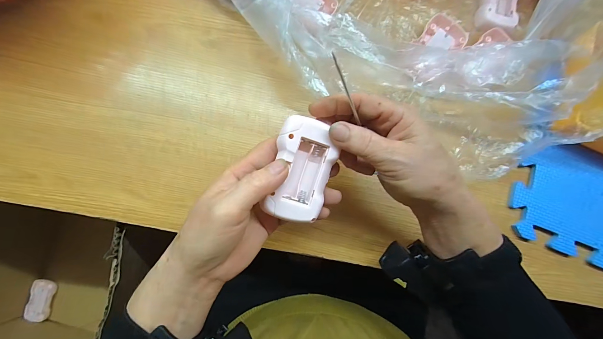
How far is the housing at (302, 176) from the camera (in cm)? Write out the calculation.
Endpoints: (317, 120), (284, 220)
Real size ≈ 8.7 cm
Size in the image = √((317 - 284)² + (220 - 120)²) = 105 px
Focal length ≈ 260 px
Depth = focal length × real size / size in the image = 260 × 8.7 / 105 = 21.5 cm
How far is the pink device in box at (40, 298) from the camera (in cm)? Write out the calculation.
Endpoints: (46, 279), (33, 322)
Real size ≈ 10.4 cm
Size in the image = √((46 - 33)² + (322 - 279)²) = 45 px
Depth = focal length × real size / size in the image = 260 × 10.4 / 45 = 60.1 cm
